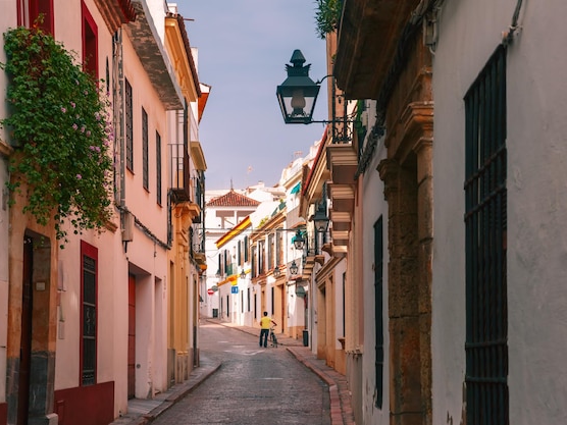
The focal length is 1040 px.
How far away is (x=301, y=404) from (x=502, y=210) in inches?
537

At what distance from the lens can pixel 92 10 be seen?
12.8 metres

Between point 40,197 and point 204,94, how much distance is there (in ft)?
85.2

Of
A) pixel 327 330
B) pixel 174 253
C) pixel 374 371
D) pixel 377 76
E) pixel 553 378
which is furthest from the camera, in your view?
pixel 327 330

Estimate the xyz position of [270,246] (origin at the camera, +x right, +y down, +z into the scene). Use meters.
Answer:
(-0.67, 1.76, 54.50)

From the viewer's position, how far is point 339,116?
1705cm

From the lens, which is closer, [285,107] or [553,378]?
[553,378]

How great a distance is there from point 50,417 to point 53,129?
308 cm

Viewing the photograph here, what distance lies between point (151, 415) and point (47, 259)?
5691 millimetres

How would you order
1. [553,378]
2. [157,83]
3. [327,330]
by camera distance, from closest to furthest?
1. [553,378]
2. [157,83]
3. [327,330]

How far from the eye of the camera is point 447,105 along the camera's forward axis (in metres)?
6.15

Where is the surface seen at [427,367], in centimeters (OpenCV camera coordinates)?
(96, 103, 694)

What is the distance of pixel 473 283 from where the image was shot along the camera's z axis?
5368mm

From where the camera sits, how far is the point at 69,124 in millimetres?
9100

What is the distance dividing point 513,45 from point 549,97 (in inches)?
25.7

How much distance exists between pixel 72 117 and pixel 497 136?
5.20 m

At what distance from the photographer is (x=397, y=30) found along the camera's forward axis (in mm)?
7532

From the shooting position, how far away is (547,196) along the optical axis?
3864 millimetres

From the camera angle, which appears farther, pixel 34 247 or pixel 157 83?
pixel 157 83

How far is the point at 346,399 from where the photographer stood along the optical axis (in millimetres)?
17798

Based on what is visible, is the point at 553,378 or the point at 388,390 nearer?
the point at 553,378

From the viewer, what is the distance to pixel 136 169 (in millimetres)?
16310

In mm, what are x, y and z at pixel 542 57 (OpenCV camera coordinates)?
(979, -587, 3937)
